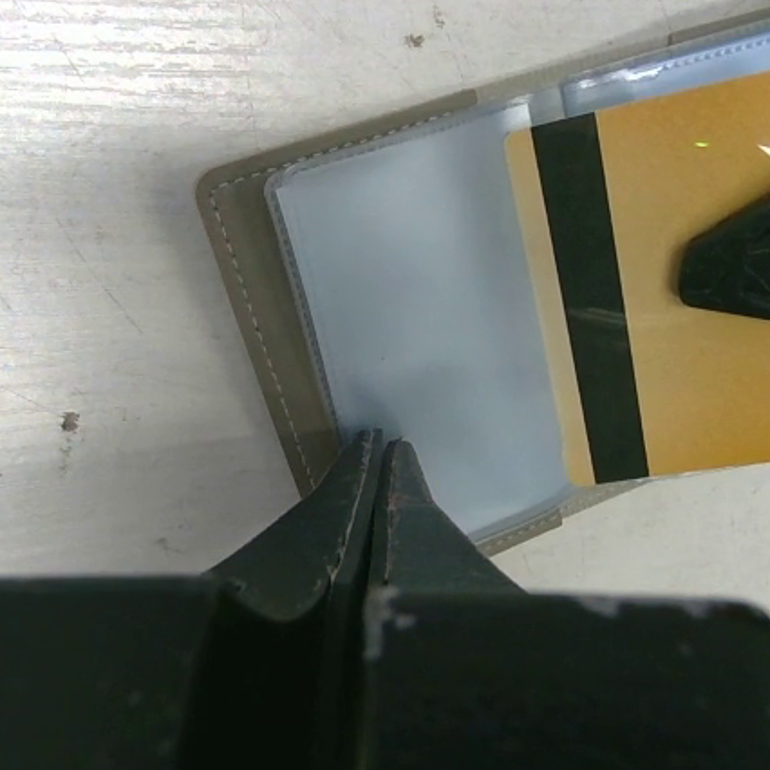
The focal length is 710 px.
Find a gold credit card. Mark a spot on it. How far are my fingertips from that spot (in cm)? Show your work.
Where the fingertips would meet: pixel (382, 453), depth ≈ 14.9 cm
Gold credit card: pixel (669, 389), depth ≈ 15.5 cm
Forward = object depth − fingertip depth = 15.5 − 14.9 = 0.6 cm
Right of the fingertips ≈ 6.3 cm
Down from the fingertips ≈ -1.3 cm
Distance = √(forward² + right² + down²) = √(0.6² + 6.3² + (-1.3)²) = 6.5 cm
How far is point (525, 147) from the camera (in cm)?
14.3
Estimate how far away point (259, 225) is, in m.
0.13
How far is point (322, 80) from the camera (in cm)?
13.1
